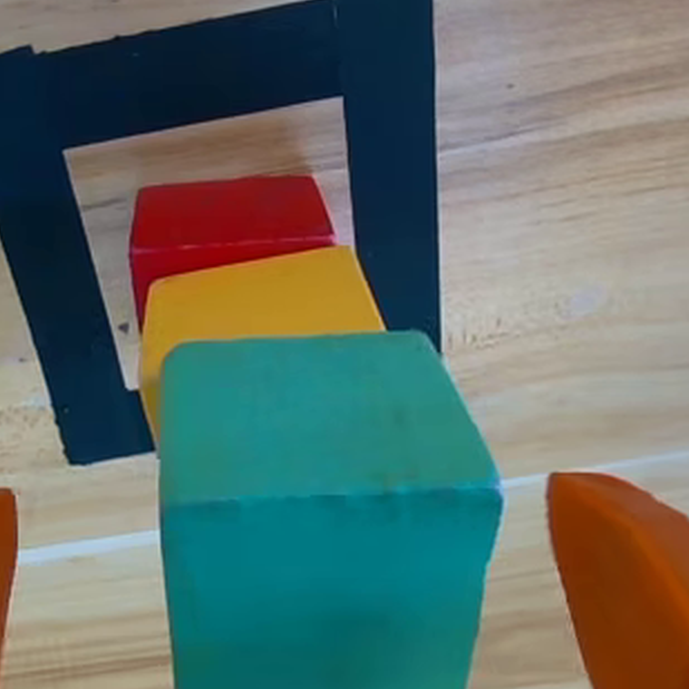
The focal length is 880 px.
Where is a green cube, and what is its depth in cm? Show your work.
Position in the image: (333, 502)
Endpoints: (161, 536), (499, 518)
Size in the image = √((499 - 161)² + (536 - 518)²) = 338 px
Real size ≈ 3.9 cm
Distance = focal length · real size / size in the image = 880 · 3.9 / 338 = 10.2 cm
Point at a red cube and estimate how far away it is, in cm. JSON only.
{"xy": [210, 224], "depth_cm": 17.5}
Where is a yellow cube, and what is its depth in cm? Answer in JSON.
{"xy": [308, 293], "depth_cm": 15.3}
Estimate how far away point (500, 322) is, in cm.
22.1
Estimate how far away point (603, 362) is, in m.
0.228
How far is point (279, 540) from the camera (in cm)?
10.4
